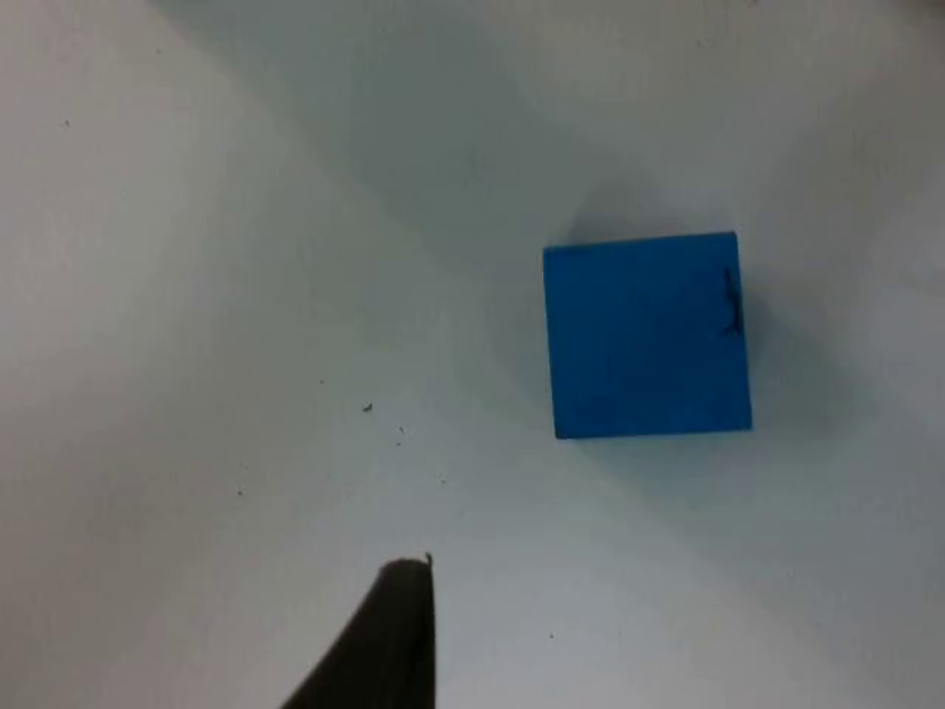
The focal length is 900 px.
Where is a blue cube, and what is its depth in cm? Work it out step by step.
Pixel: (647, 350)
Edges: (550, 344), (743, 330)
Size in the image = sqrt((743 - 550)^2 + (344 - 330)^2) = 194 px
Physical size ≈ 4.7 cm
Distance = focal length * physical size / size in the image = 900 * 4.7 / 194 = 21.8 cm
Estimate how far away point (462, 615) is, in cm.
27.6
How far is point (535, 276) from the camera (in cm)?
28.0
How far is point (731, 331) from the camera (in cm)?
22.3
